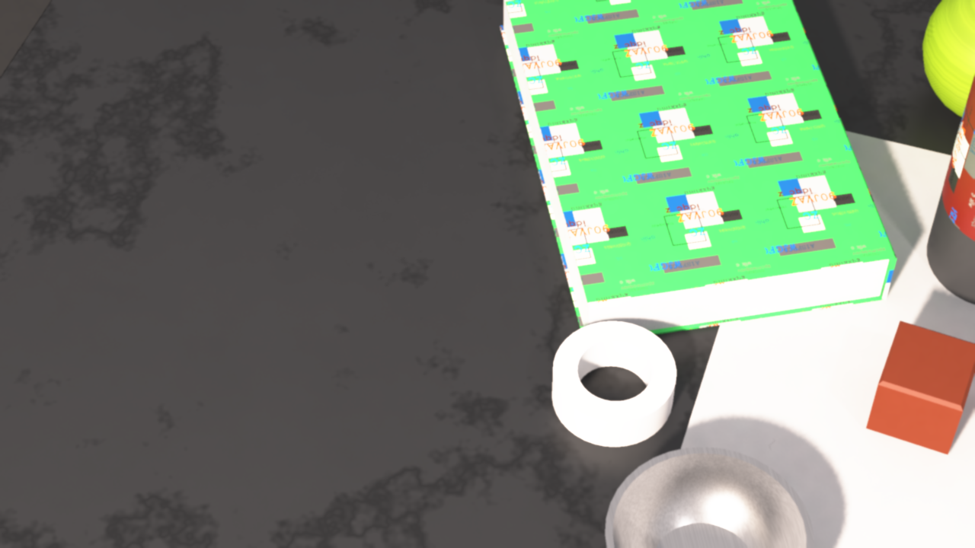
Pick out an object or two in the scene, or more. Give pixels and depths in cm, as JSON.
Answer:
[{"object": "block", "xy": [923, 387], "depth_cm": 79.5}]

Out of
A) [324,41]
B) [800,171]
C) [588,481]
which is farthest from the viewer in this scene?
[324,41]

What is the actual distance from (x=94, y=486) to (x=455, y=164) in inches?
9.20

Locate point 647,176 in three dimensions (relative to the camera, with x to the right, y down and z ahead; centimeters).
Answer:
(7.2, -4.4, 87.3)

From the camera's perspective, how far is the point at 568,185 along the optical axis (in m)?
0.870

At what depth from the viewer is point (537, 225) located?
896 mm

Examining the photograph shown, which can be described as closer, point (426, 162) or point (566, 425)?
point (566, 425)

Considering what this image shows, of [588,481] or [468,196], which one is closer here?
[588,481]

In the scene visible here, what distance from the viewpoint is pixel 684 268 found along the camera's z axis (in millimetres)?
840

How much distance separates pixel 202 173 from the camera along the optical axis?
3.005 ft

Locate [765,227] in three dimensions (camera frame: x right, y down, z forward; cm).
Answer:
(12.3, -2.0, 85.4)

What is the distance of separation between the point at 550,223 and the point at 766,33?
0.144 metres

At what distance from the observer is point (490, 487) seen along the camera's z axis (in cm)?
80.8

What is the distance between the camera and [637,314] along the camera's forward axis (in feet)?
2.774

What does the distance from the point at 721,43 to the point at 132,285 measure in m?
0.301

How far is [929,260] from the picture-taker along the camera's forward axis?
0.879 m

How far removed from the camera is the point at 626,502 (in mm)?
775
